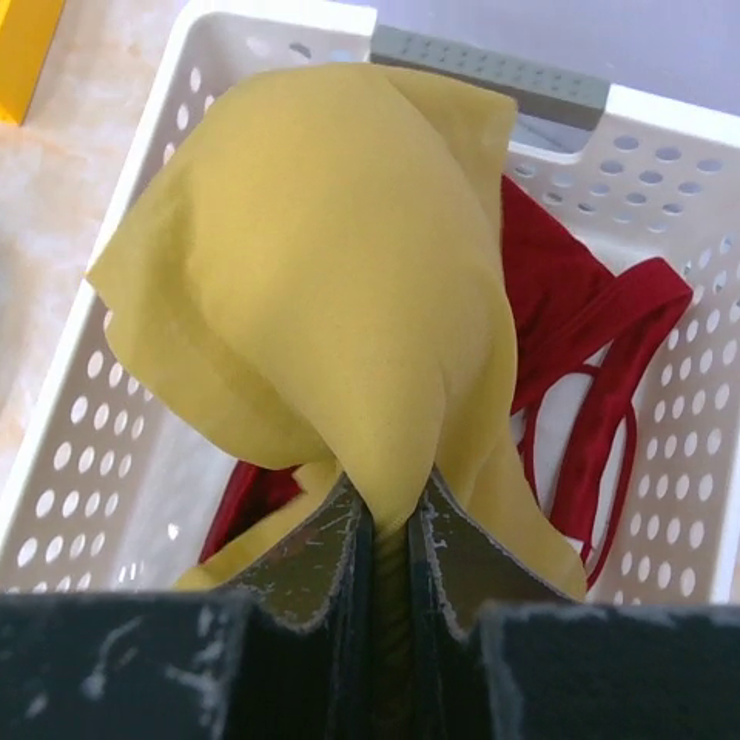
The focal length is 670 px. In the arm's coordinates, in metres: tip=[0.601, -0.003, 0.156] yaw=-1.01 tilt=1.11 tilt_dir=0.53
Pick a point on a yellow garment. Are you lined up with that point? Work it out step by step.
Yellow garment: at (296, 273)
Spot straight below the gripper: (395, 466)
Gap right in the image ~ -0.019 m
Gap up in the image ~ 0.031 m
Image right, in the arm's axes = (cos(yaw), sin(yaw)) = (cos(-1.01), sin(-1.01)) = (0.532, -0.847)
Image up, in the arm's axes = (-sin(yaw), cos(yaw)) = (0.847, 0.532)
Move = gap right * image right + gap up * image up = -0.019 * (0.532, -0.847) + 0.031 * (0.847, 0.532) = (0.016, 0.033) m
Target = tip + move = (0.601, -0.003) + (0.016, 0.033) = (0.617, 0.030) m
Distance to move = sqrt(0.016**2 + 0.033**2) = 0.037 m
Lined up (within 0.02 m)? 0.037 >= 0.02, so no
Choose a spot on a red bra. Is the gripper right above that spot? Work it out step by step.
Red bra: at (588, 309)
Spot straight below the gripper: (395, 466)
Gap right in the image ~ 0.074 m
Gap up in the image ~ 0.067 m
Image right, in the arm's axes = (cos(yaw), sin(yaw)) = (cos(-1.01), sin(-1.01)) = (0.532, -0.847)
Image up, in the arm's axes = (-sin(yaw), cos(yaw)) = (0.847, 0.532)
Move = gap right * image right + gap up * image up = 0.074 * (0.532, -0.847) + 0.067 * (0.847, 0.532) = (0.096, -0.027) m
Target = tip + move = (0.601, -0.003) + (0.096, -0.027) = (0.697, -0.030) m
Distance to move = sqrt(0.096**2 + (-0.027)**2) = 0.100 m
Lined up (within 0.02 m)? 0.100 >= 0.02, so no
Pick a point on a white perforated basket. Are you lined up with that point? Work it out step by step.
White perforated basket: at (674, 188)
Spot straight below the gripper: (395, 466)
Gap right in the image ~ 0.105 m
Gap up in the image ~ 0.110 m
Image right, in the arm's axes = (cos(yaw), sin(yaw)) = (cos(-1.01), sin(-1.01)) = (0.532, -0.847)
Image up, in the arm's axes = (-sin(yaw), cos(yaw)) = (0.847, 0.532)
Move = gap right * image right + gap up * image up = 0.105 * (0.532, -0.847) + 0.110 * (0.847, 0.532) = (0.149, -0.030) m
Target = tip + move = (0.601, -0.003) + (0.149, -0.030) = (0.750, -0.033) m
Distance to move = sqrt(0.149**2 + (-0.030)**2) = 0.152 m
Lined up (within 0.02 m)? 0.152 >= 0.02, so no
